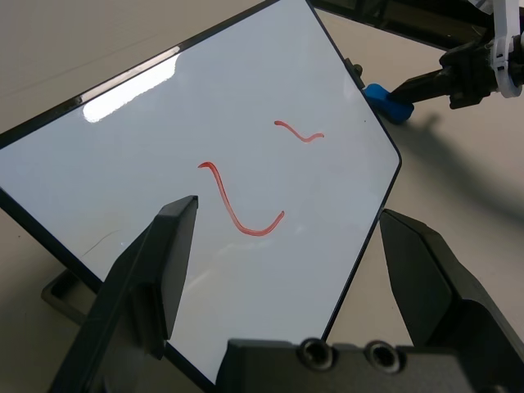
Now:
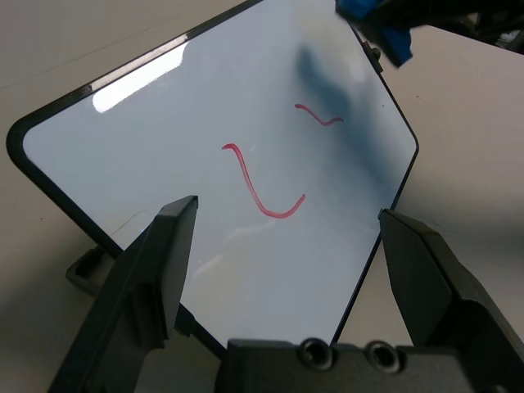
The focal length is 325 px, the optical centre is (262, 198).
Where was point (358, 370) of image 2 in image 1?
on the gripper
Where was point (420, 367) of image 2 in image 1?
on the gripper
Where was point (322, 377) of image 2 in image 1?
on the gripper
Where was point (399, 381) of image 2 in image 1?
on the gripper
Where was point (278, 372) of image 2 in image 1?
on the gripper
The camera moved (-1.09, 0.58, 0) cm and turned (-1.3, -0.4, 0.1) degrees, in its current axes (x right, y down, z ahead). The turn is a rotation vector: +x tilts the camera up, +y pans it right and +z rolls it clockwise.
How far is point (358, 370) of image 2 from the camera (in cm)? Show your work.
In image 1: it moves with the camera, so can't triangulate
Estimated depth ≈ 5.6 cm
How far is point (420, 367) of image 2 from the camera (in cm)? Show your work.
In image 1: it moves with the camera, so can't triangulate
Estimated depth ≈ 5.7 cm
